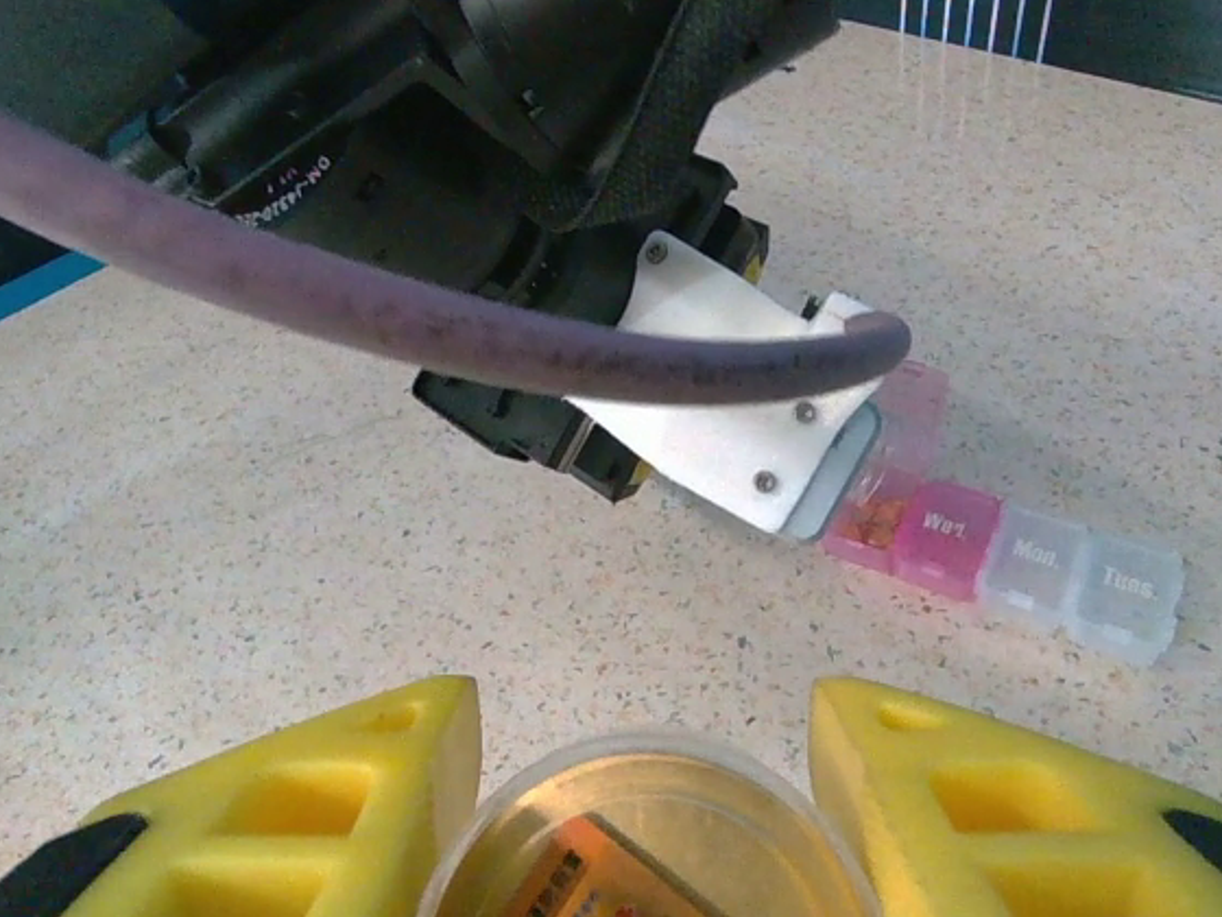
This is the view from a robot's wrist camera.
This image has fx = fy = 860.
Which of these two is further from the camera: the pink organizer at x=950, y=520, the bright blue strip?
The bright blue strip is further away.
I'm about to grab the pink organizer at x=950, y=520. How wide is it? (in cm)
Best guess: 3.0 centimetres.
